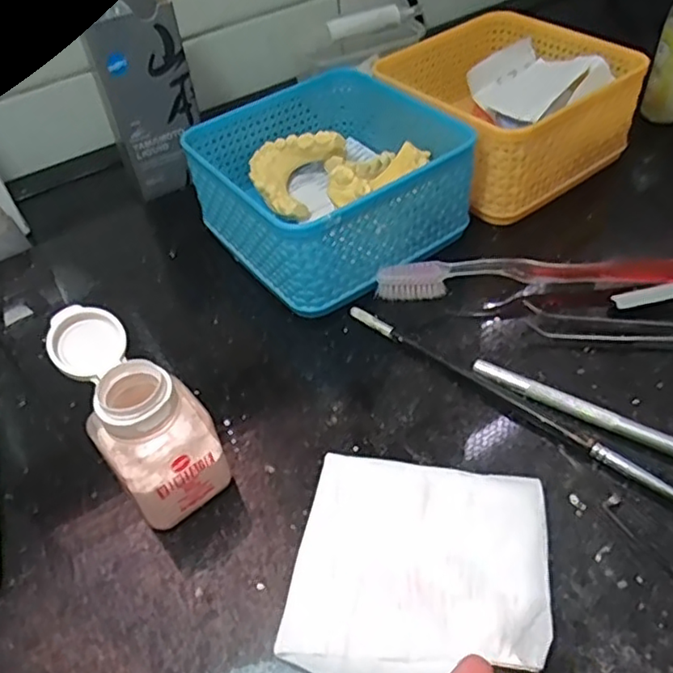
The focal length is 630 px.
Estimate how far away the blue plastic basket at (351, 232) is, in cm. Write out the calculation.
Edge pixels: (214, 236), (473, 130)
Physical size: about 16.9 cm
Size in the image = sqrt((473 - 214)^2 + (236 - 130)^2) = 280 px
Distance from the camera = focal length * physical size / size in the image = 630 * 16.9 / 280 = 38.0 cm
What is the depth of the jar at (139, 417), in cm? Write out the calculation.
Edge pixels: (64, 308), (201, 507)
Physical size: about 10.1 cm
Size in the image = sqrt((201 - 64)^2 + (507 - 308)^2) = 242 px
Distance from the camera = focal length * physical size / size in the image = 630 * 10.1 / 242 = 26.3 cm
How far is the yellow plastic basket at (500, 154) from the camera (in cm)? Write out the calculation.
Edge pixels: (472, 179), (650, 60)
Physical size: about 14.3 cm
Size in the image = sqrt((650 - 472)^2 + (179 - 60)^2) = 214 px
Distance from the camera = focal length * physical size / size in the image = 630 * 14.3 / 214 = 42.1 cm
